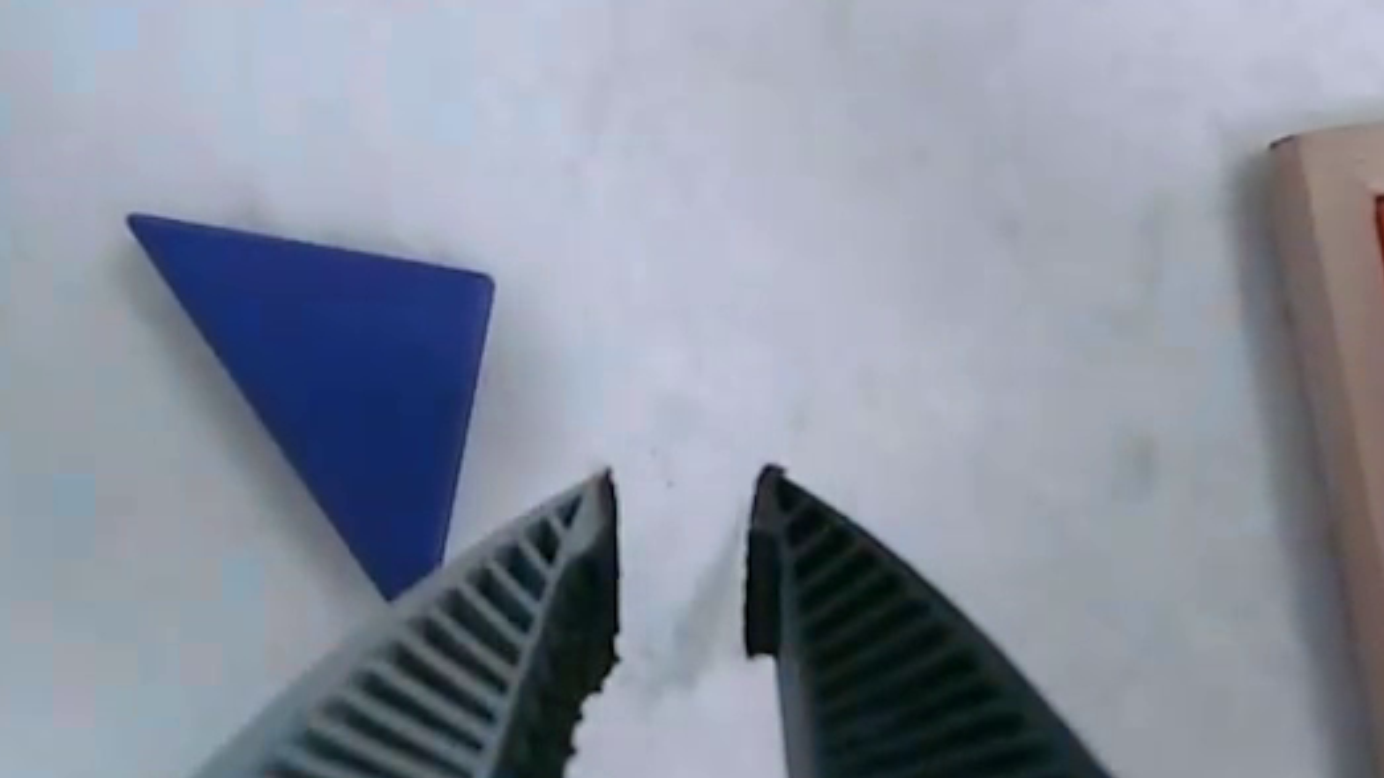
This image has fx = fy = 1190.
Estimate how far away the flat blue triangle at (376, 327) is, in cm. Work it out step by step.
Actual size ~ 3.0 cm
Opposite edges: (255, 412), (459, 270)
Size in the image = sqrt((459 - 255)**2 + (412 - 270)**2) = 249 px
Depth = focal length * actual size / size in the image = 1190 * 3.0 / 249 = 14.3 cm
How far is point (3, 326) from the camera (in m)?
0.154
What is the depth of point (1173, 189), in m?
0.161
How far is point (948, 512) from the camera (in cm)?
15.7
